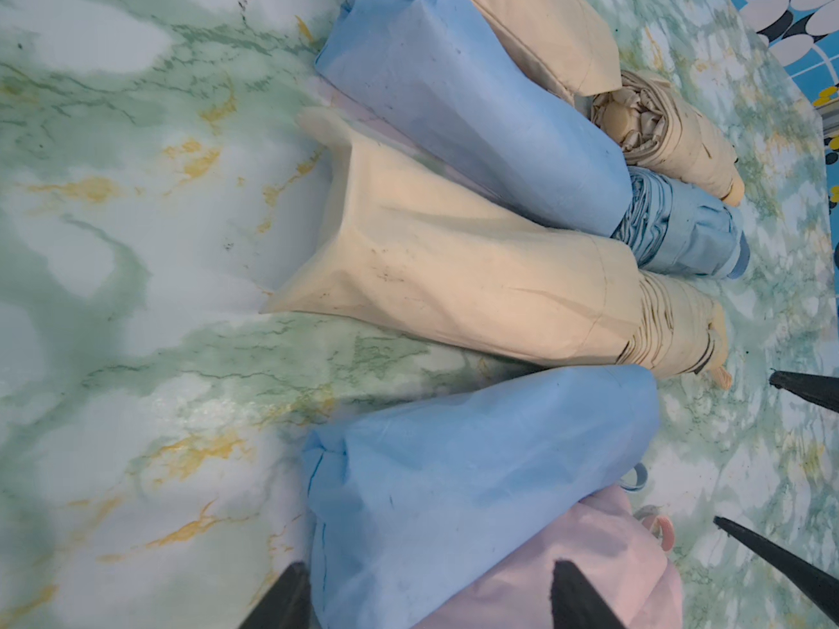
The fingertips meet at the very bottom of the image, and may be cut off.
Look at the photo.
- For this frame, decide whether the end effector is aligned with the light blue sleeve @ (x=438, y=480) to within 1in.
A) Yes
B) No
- A)
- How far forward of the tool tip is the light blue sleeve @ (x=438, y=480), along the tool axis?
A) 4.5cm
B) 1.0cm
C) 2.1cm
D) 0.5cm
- A)
